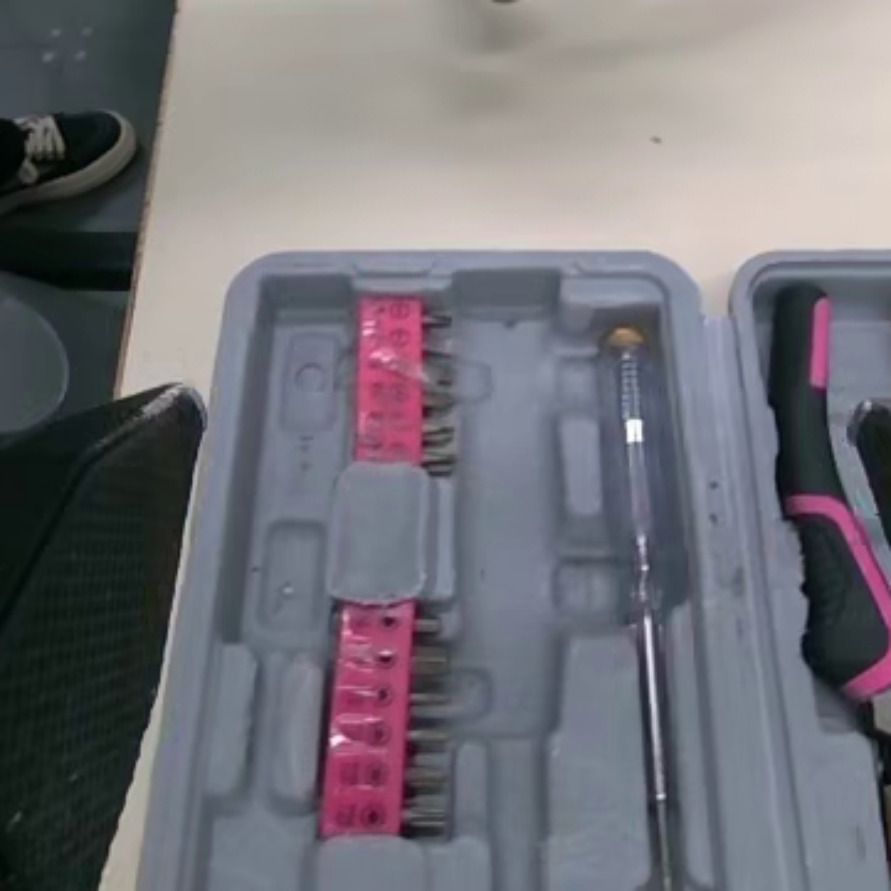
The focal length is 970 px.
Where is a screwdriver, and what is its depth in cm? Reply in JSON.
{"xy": [625, 346], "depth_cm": 23.7}
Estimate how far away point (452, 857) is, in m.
0.18
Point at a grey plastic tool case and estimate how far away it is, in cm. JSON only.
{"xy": [544, 860], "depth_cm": 18.6}
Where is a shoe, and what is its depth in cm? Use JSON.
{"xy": [77, 151], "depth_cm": 105.1}
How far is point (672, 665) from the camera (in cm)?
20.2
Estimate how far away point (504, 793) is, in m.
0.20
